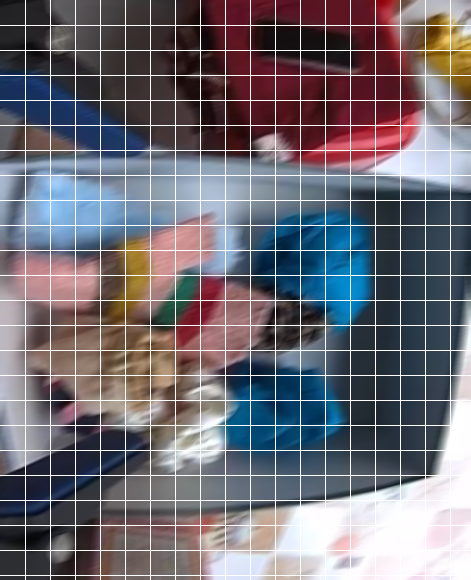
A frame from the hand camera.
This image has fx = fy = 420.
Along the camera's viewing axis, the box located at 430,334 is 0.270 meters out.
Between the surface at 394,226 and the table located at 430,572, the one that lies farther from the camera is the table located at 430,572.
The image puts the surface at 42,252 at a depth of 0.193 meters.
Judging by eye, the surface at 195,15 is 0.489 meters from the camera.
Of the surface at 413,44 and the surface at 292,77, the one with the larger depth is the surface at 413,44.
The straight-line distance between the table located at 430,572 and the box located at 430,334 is 0.376 meters.
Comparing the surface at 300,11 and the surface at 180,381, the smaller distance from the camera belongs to the surface at 180,381.
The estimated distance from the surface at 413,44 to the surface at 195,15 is 0.672 meters.
